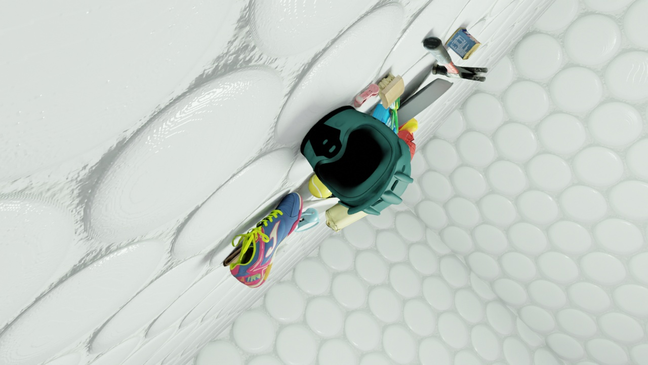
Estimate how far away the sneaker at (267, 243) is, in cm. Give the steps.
Edges: (294, 192), (241, 282)
Actual size parallel to the image plane ≈ 23.2 cm
Apparent size = √((294 - 241)² + (282 - 192)²) = 104 px
Focal length ≈ 460 px
Distance = focal length × actual size / apparent size = 460 × 23.2 / 104 = 102.6 cm
